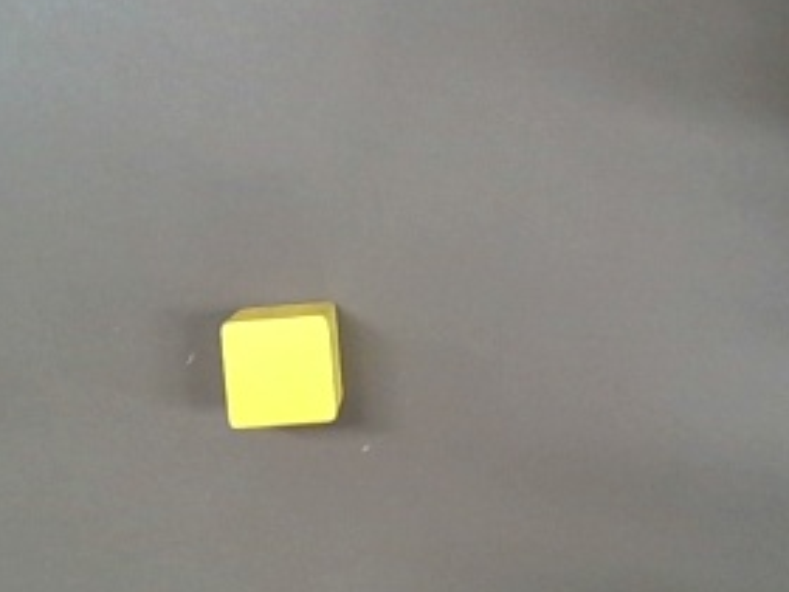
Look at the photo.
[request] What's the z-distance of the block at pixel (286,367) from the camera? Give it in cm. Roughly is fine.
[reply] 49 cm from the camera.
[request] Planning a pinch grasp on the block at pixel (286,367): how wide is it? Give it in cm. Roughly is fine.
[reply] I'd estimate 5 cm.
